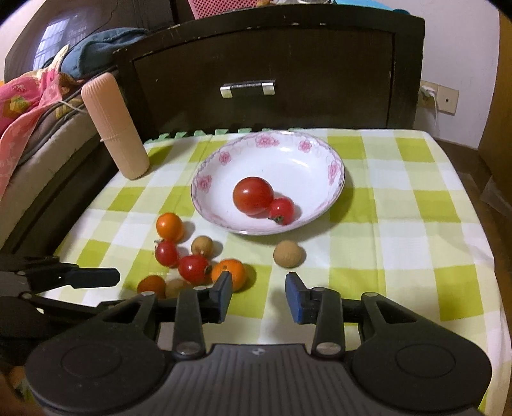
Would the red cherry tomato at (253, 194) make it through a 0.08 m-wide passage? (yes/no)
yes
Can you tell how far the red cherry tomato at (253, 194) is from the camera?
Somewhere near 0.240 m.
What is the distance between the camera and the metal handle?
About 0.330 m.
